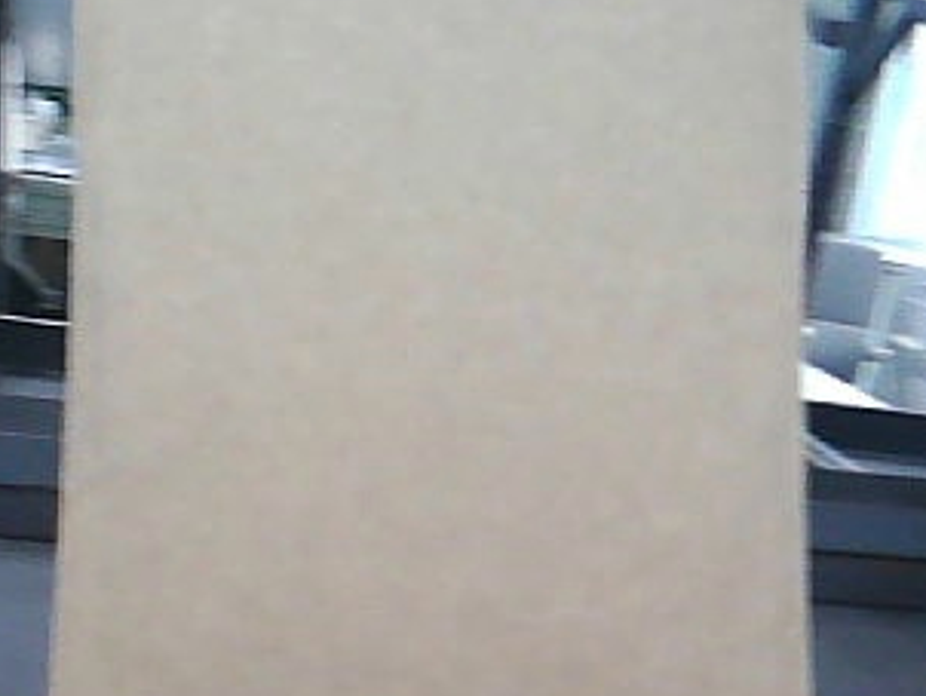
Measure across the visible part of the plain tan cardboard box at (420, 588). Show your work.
Real span ≈ 4.7 cm
Endpoints: (56, 588), (804, 588)
Apparent span = 804 − 56 = 748 px
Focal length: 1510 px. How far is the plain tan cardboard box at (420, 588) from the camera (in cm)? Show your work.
Depth = focal length × real span / apparent span = 1510 × 4.7 / 748 = 9.5 cm
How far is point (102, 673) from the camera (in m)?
0.093
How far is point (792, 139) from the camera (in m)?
0.098
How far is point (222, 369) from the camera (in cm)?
9.5
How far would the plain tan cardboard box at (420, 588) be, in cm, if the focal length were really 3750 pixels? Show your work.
Depth = focal length × real span / apparent span = 3750 × 4.7 / 748 = 23.6 cm
